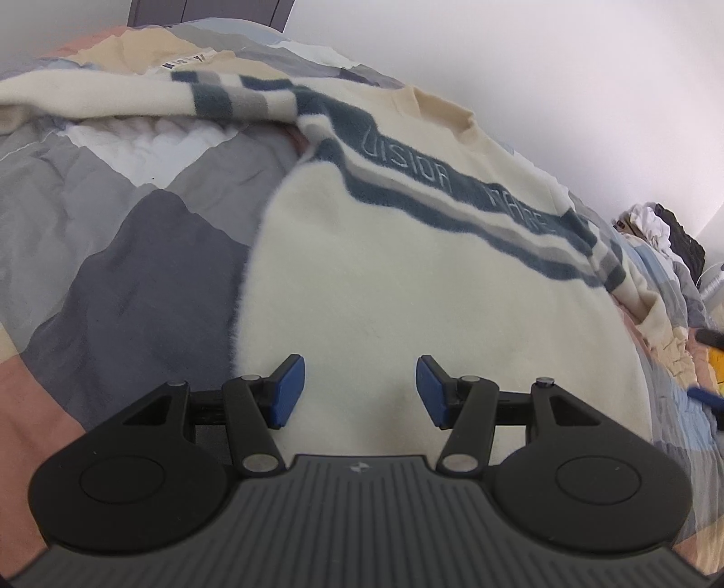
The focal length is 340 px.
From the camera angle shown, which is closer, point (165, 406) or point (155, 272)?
point (165, 406)

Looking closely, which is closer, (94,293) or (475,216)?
(94,293)

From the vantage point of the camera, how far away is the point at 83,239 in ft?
0.552

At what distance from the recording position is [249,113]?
0.954 feet

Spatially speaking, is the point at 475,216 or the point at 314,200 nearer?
the point at 314,200

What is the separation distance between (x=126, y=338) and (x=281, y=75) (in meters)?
0.472

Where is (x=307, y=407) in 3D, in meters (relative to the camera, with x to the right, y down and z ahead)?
(-0.026, 0.059, 0.162)

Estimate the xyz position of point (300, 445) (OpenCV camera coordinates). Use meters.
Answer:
(-0.028, 0.074, 0.148)

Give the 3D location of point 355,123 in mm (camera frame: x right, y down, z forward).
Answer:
(-5, -184, 352)

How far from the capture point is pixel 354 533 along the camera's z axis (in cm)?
4.4

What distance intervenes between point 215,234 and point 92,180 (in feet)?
0.379

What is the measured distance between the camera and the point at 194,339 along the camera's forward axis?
0.174m

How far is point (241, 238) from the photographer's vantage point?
0.229 meters

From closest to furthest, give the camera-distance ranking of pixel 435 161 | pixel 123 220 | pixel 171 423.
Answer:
1. pixel 171 423
2. pixel 123 220
3. pixel 435 161

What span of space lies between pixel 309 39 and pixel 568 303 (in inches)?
48.42

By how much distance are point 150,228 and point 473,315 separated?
0.785 ft

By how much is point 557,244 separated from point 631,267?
299 mm

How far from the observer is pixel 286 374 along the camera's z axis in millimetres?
117

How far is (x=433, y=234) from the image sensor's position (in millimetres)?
293

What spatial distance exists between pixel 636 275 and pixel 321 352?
0.658 meters

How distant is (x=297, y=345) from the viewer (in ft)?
0.593

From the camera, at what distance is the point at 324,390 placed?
17.1 cm

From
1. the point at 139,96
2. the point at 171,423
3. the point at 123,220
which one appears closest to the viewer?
the point at 171,423
